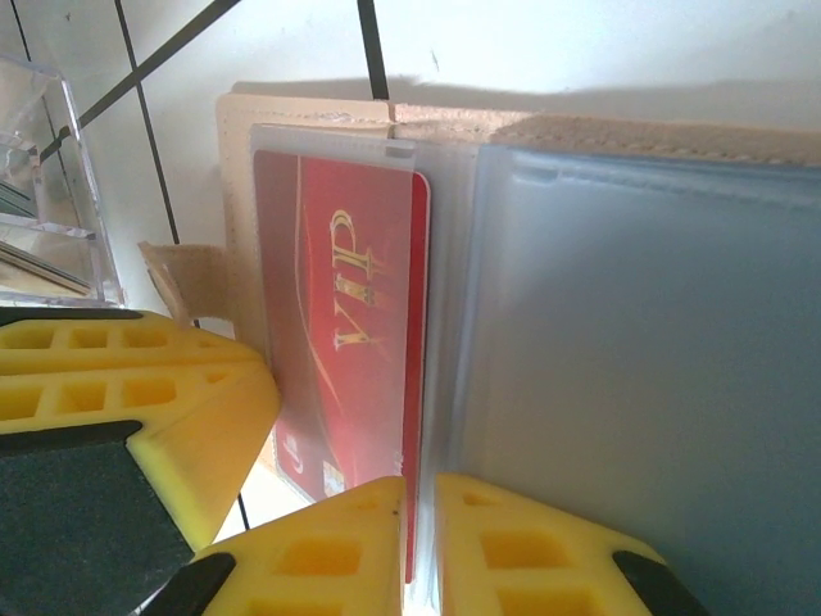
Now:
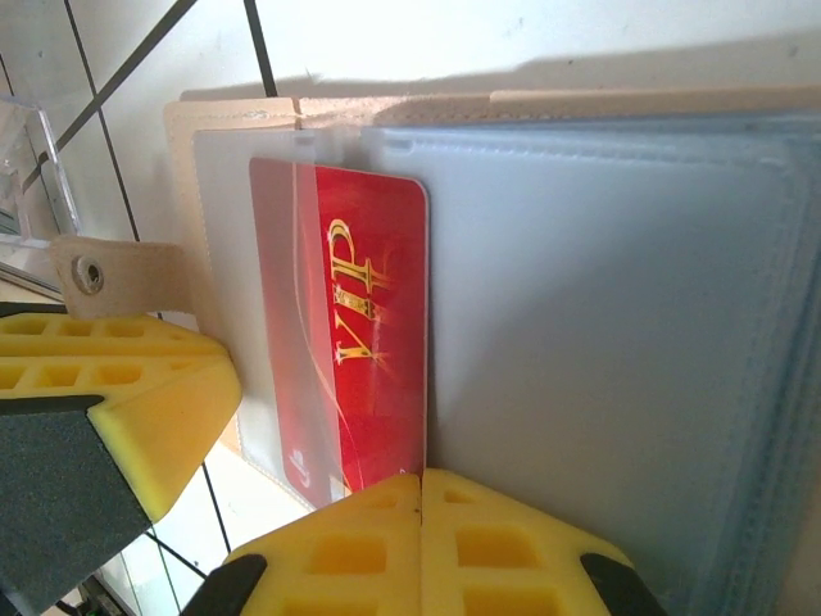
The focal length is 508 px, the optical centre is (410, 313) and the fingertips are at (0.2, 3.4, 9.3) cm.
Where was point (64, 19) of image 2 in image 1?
out of view
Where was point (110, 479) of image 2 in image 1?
[151, 513]
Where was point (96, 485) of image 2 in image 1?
[136, 521]
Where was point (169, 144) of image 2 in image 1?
[220, 137]
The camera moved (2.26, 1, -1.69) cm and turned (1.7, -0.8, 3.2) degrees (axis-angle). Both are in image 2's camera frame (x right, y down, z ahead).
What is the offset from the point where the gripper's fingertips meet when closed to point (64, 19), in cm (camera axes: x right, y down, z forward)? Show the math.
Same point in image 1: out of view, so can't triangulate
Estimated depth ≈ 17.1 cm
Right of the camera ≈ -11.8 cm
Down from the camera ≈ -10.0 cm
Offset = (right, down, depth) − fingertips = (-11.8, -10.0, 17.1) − (0.2, 3.4, 9.3) = (-12.0, -13.4, 7.8) cm
Between the fingers? no
